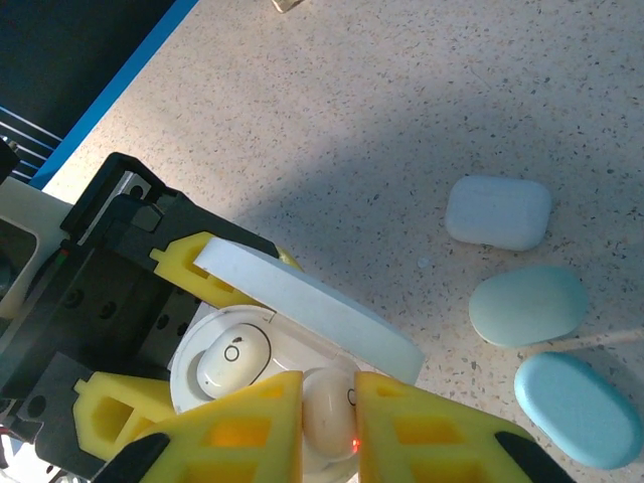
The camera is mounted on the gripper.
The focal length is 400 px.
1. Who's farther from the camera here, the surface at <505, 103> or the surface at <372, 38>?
The surface at <372, 38>.
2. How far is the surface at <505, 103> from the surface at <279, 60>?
229 mm.
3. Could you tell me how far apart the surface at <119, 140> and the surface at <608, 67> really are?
493 mm.
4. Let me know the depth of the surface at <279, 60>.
399 mm.
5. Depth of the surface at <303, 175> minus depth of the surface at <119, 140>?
-143 mm.
